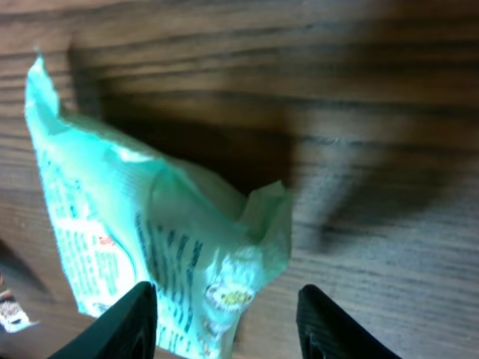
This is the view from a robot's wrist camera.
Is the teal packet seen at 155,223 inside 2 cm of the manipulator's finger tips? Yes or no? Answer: No
